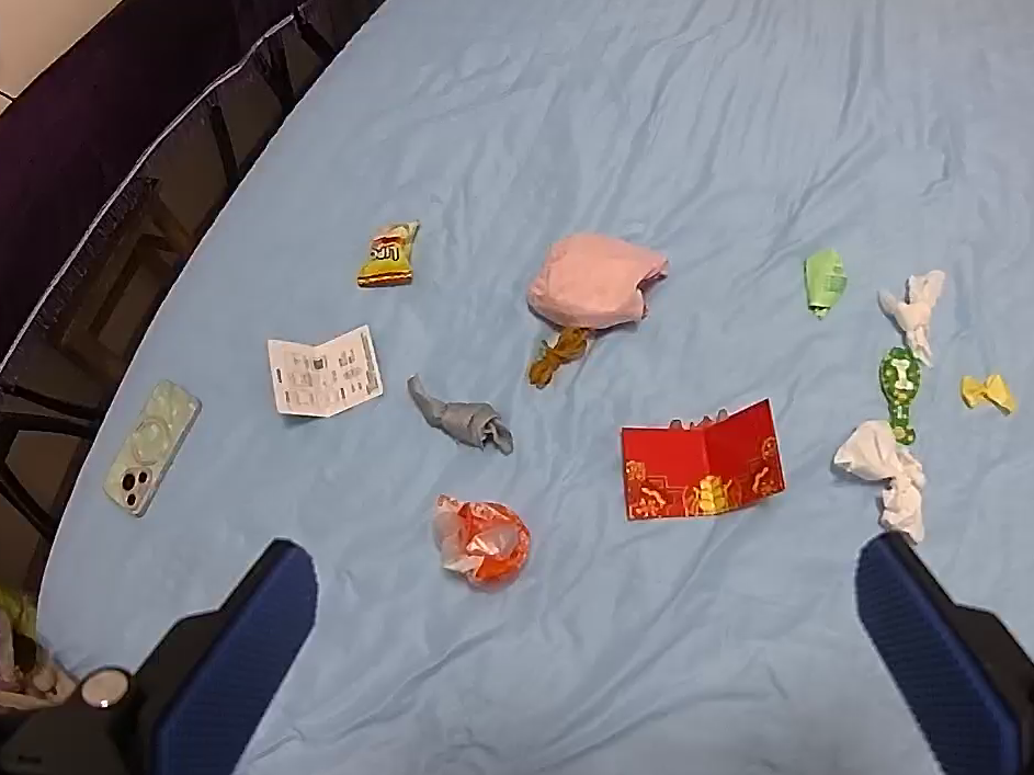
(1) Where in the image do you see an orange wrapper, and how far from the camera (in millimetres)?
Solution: (483, 538), 572 millimeters
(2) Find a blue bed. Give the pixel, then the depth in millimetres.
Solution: (691, 109), 845 millimeters
